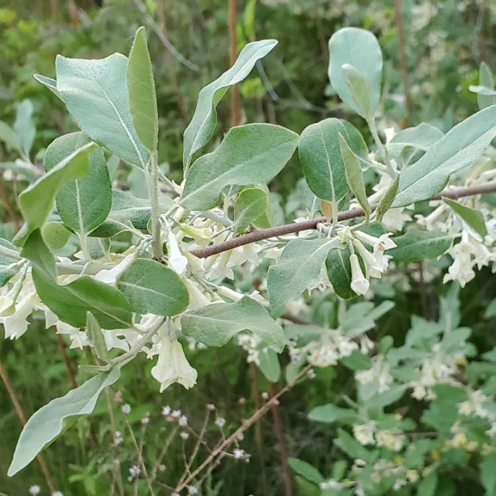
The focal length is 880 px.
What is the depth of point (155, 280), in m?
0.25
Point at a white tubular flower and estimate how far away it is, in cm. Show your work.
Pixel: (173, 366)
Opposite edges: (162, 338), (187, 389)
Size in the image = √((187 − 162)² + (389 − 338)²) = 57 px
Physical size ≈ 1.7 cm
Depth = focal length × physical size / size in the image = 880 × 1.7 / 57 = 26.2 cm
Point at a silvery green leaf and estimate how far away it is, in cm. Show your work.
Pixel: (214, 96)
Opposite edges: (182, 161), (262, 40)
Size in the image = √((262 − 182)² + (161 − 40)²) = 145 px
Physical size ≈ 4.6 cm
Depth = focal length × physical size / size in the image = 880 × 4.6 / 145 = 27.9 cm
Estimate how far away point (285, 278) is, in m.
0.27
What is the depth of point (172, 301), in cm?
24.5
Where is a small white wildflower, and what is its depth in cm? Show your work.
Pixel: (358, 276)
Opposite edges: (352, 254), (362, 293)
Size in the image = √((362 − 352)² + (293 − 254)²) = 40 px
Physical size ≈ 1.3 cm
Depth = focal length × physical size / size in the image = 880 × 1.3 / 40 = 28.6 cm
